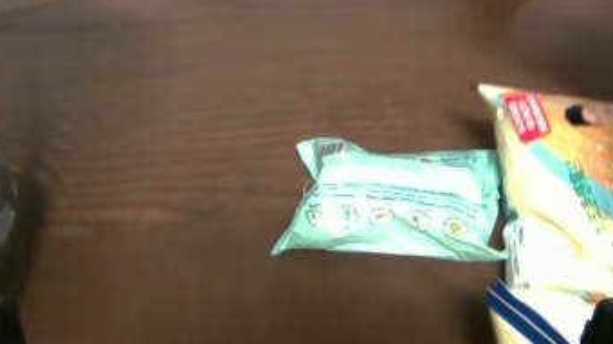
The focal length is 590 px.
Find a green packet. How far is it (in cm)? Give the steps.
Pixel: (395, 204)
Edges: (389, 252), (393, 155)
Apparent size = sqrt((393 - 389)^2 + (252 - 155)^2) = 97 px
Physical size ≈ 5.6 cm
Depth = focal length * physical size / apparent size = 590 * 5.6 / 97 = 34.1 cm
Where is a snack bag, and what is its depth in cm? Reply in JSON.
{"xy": [588, 150], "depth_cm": 29.0}
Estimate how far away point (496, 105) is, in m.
0.32
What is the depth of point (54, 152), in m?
0.40
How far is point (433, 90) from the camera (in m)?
0.41
